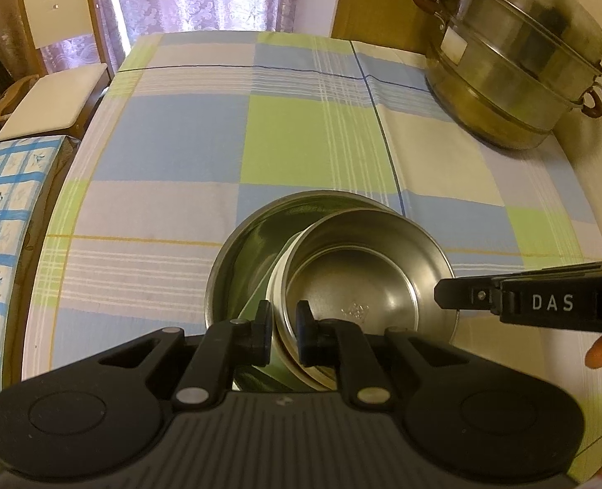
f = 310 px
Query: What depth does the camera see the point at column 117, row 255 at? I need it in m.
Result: about 0.261 m
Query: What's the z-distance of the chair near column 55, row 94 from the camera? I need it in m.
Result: about 0.789 m
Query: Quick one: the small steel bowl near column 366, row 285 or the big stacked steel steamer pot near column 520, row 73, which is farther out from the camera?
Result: the big stacked steel steamer pot
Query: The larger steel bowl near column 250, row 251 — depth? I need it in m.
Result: about 0.256 m
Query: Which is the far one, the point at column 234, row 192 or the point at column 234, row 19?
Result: the point at column 234, row 19
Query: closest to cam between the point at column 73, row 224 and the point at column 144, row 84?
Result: the point at column 73, row 224
